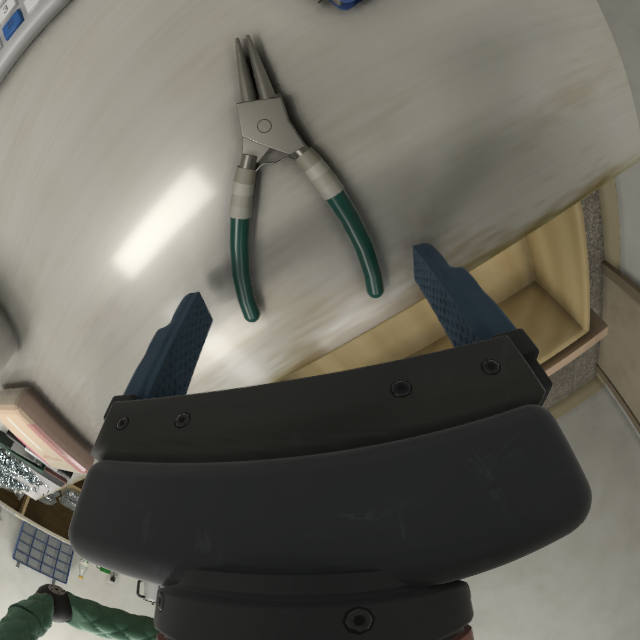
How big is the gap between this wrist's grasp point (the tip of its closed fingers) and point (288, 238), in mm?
25

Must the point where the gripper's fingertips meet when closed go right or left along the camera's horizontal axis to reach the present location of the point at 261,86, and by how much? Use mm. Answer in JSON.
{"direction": "left", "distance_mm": 18}

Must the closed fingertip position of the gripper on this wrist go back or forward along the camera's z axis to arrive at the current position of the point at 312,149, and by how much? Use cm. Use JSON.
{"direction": "back", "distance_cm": 3.2}

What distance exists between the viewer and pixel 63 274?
0.152m

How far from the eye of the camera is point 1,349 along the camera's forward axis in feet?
0.514

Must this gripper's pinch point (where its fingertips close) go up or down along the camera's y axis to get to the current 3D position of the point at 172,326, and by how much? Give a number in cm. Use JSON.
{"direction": "down", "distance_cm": 2.1}

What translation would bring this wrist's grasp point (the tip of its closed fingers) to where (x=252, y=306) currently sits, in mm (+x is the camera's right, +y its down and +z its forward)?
(-30, 11, 13)

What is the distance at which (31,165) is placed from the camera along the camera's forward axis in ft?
0.346

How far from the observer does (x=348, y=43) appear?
9.4cm

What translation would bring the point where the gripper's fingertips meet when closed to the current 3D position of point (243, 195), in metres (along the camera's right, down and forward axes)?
(-0.028, -0.039, -0.024)

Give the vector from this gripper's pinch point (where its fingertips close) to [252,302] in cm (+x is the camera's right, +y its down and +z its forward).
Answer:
(-3.0, 0.9, 1.3)

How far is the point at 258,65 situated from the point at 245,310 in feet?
0.412

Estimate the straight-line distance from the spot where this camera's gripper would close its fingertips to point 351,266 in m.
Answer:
0.029

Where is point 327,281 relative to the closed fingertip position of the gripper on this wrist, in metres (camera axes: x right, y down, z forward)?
(0.011, -0.003, 0.016)

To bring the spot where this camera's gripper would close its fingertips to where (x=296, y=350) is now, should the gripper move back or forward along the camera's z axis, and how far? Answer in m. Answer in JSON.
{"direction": "forward", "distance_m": 0.046}

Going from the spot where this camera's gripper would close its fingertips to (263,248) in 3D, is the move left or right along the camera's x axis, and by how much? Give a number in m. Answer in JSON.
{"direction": "left", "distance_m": 0.023}

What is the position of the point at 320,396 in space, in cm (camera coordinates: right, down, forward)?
(0.0, 1.6, 6.3)

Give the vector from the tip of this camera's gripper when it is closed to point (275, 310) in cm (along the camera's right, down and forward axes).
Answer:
(-1.9, 1.3, 2.6)
